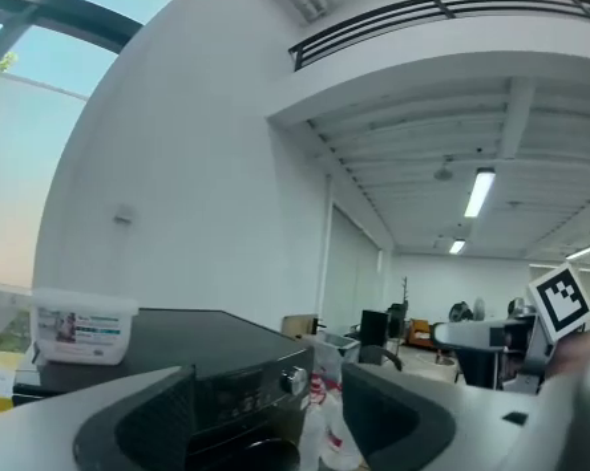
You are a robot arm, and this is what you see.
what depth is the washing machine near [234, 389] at 263 millimeters
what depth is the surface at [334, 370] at 1451 millimeters
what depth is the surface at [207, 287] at 1163 millimeters
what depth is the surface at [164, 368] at 230 millimeters
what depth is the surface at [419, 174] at 2564 millimeters
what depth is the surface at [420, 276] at 5043 millimeters
